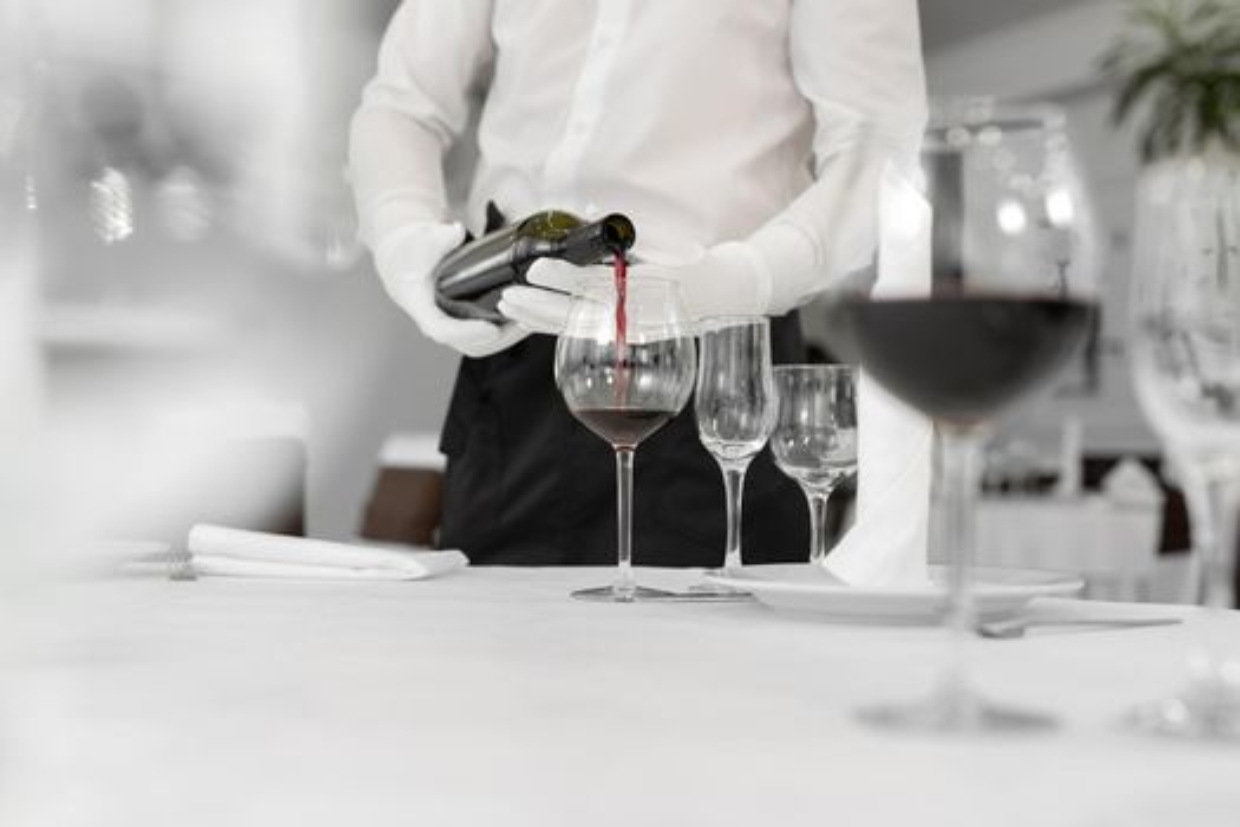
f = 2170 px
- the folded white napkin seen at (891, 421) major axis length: 0.7 feet.
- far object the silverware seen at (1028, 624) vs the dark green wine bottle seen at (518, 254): The dark green wine bottle.
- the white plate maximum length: 0.7 feet.
